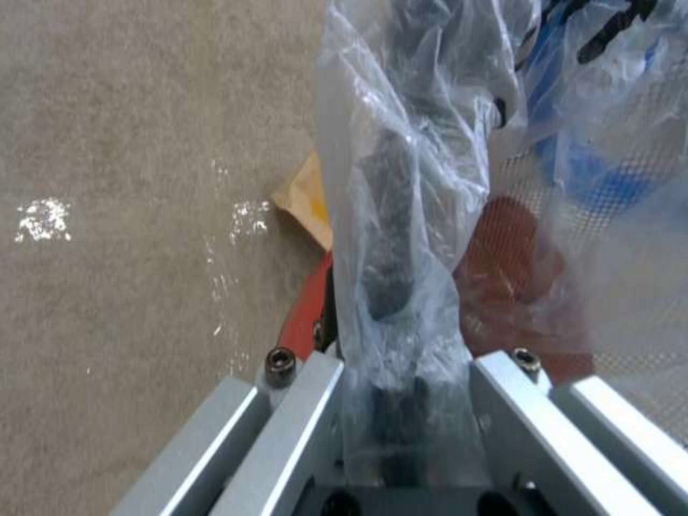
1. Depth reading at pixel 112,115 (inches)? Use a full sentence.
From where the picture was taken, pixel 112,115 is about 18.3 inches away.
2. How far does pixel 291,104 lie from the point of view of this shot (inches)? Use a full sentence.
The camera is separated from pixel 291,104 by 24.2 inches.
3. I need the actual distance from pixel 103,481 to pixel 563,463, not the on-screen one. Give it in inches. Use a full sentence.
The actual distance between pixel 103,481 and pixel 563,463 is close to 15.9 inches.
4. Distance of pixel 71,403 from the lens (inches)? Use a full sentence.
The depth of pixel 71,403 is 13.5 inches.
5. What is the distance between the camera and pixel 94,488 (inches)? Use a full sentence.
The depth of pixel 94,488 is 12.9 inches.
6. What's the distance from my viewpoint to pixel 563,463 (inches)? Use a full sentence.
Pixel 563,463 appears at a camera distance of 2.4 inches.
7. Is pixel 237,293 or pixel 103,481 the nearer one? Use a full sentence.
Between pixel 237,293 and pixel 103,481, the one closer to the camera is pixel 103,481.
